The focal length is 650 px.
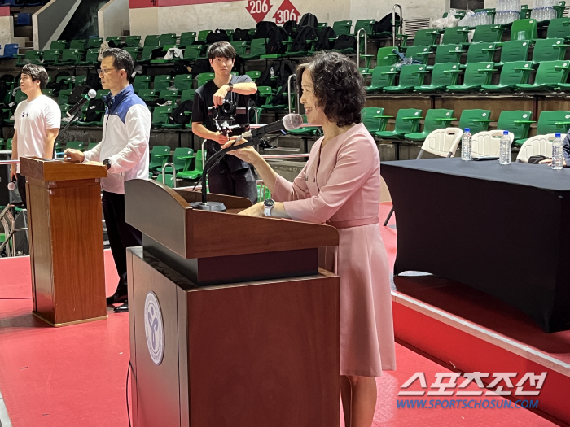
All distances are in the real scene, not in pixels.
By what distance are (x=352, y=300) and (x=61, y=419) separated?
121 cm

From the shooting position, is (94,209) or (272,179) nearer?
(272,179)

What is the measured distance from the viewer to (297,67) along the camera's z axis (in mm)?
1772

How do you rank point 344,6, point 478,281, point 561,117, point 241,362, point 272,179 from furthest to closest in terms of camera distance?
1. point 344,6
2. point 561,117
3. point 478,281
4. point 272,179
5. point 241,362

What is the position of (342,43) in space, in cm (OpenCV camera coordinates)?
(81, -242, 926)

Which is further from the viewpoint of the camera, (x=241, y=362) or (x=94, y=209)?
(x=94, y=209)

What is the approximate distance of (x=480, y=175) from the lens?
2.81m

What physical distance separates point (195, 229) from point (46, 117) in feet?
11.9

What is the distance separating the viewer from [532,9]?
8.66 metres

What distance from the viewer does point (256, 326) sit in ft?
4.63

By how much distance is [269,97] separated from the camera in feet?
30.3

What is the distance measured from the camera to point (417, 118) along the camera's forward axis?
7297mm

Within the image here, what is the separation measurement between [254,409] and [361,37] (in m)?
8.69

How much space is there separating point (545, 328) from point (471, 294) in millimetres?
601

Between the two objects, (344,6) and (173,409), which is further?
(344,6)

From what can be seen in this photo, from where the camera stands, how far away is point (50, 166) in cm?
311

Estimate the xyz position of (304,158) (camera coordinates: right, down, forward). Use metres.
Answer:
(0.27, -0.74, 8.68)

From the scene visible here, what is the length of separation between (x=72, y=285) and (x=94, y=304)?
0.15 m

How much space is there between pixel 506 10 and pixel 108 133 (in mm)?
6861

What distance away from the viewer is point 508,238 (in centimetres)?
263

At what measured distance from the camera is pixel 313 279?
57.0 inches

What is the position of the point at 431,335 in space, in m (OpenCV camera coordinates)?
(0.65, 0.54, 2.87)

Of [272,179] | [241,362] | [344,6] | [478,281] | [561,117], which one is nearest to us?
[241,362]
